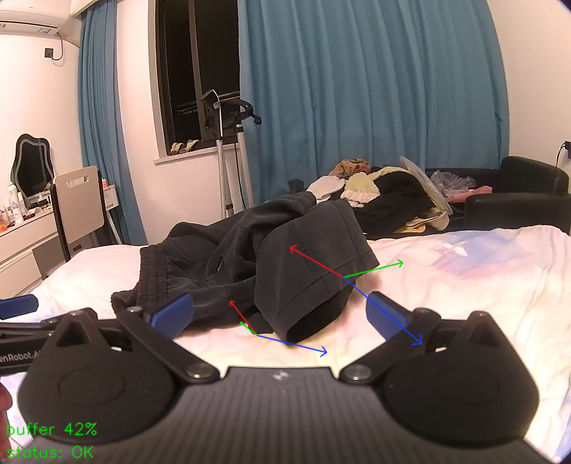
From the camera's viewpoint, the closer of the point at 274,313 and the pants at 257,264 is the point at 274,313.
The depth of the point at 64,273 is 53.8cm.
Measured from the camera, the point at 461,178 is 120.0cm away.
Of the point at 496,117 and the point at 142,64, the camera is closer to the point at 496,117.
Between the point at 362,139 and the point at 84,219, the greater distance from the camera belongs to the point at 362,139.
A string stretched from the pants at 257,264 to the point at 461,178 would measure 134.0cm.
